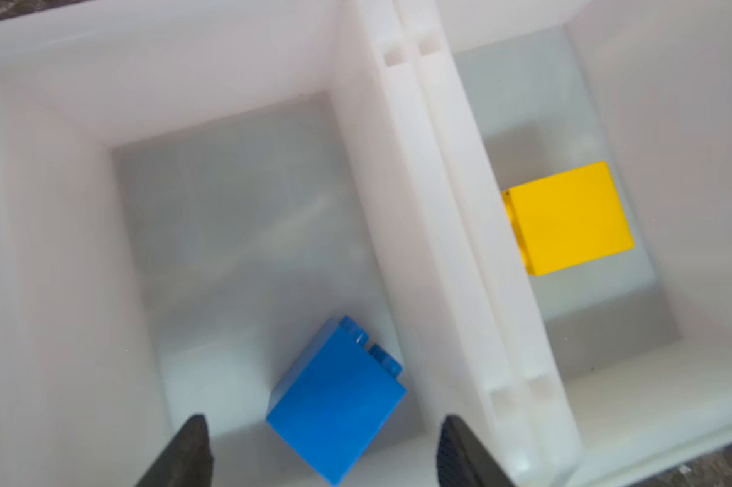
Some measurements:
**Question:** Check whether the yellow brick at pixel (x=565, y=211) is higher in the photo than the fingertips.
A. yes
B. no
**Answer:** A.

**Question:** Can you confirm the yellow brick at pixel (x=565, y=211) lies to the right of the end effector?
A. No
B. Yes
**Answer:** B.

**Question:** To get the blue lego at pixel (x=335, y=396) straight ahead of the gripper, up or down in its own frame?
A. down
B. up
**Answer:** A.

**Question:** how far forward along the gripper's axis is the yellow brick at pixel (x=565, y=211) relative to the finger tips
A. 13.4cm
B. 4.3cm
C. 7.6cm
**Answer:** C.

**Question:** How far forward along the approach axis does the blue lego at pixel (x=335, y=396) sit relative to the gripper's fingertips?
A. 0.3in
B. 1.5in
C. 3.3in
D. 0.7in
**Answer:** B.

